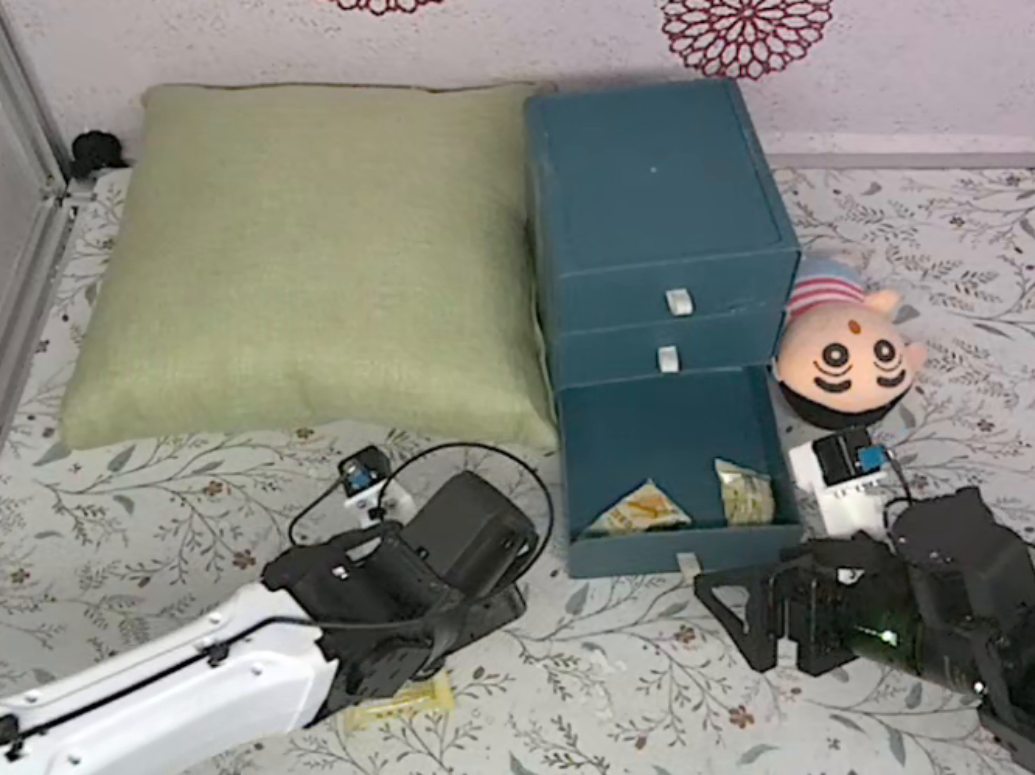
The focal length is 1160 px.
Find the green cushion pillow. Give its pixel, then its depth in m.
(383, 277), 0.975 m
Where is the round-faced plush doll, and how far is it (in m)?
(844, 361), 0.974 m
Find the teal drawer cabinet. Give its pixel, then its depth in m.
(665, 229), 0.892 m
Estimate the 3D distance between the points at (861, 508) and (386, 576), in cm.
30.0
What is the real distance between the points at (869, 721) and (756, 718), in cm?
8.5
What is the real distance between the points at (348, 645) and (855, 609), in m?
0.32
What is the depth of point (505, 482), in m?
1.00
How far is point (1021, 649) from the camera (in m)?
0.63
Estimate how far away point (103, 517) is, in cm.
97.8
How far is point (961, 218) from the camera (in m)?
1.20
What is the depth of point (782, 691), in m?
0.88
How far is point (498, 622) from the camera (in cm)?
76.5
